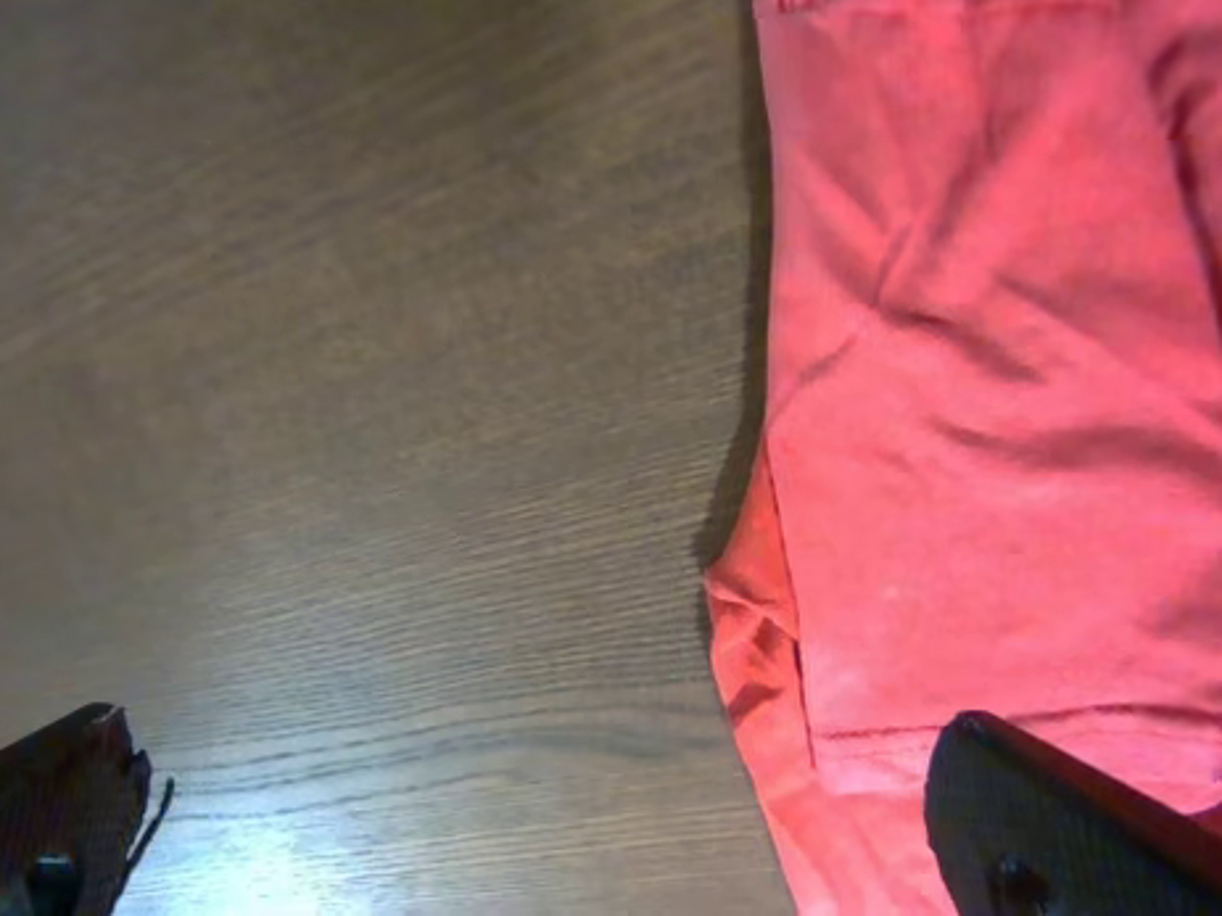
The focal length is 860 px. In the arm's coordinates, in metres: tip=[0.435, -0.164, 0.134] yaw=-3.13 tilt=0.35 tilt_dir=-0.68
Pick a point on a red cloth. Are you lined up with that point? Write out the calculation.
Red cloth: pixel (1059, 537)
Going straight down, the gripper lands at: (677, 464)
Gap right in the picture: about 0.090 m
Gap up in the picture: about -0.009 m
Picture right, in the arm's axes = (cos(yaw), sin(yaw)) = (cos(-3.13), sin(-3.13)) = (-1.000, -0.012)
Picture up, in the arm's axes = (-sin(yaw), cos(yaw)) = (0.012, -1.000)
Move = gap right * picture right + gap up * picture up = 0.090 * (-1.000, -0.012) + (-0.009) * (0.012, -1.000) = (-0.090, 0.008) m
New position = tip + move = (0.435, -0.164) + (-0.090, 0.008) = (0.345, -0.156) m
Length of the move = sqrt((-0.090)^2 + 0.008^2) = 0.090 m
Lined up (within 0.02 m)? 0.090 >= 0.02, so no
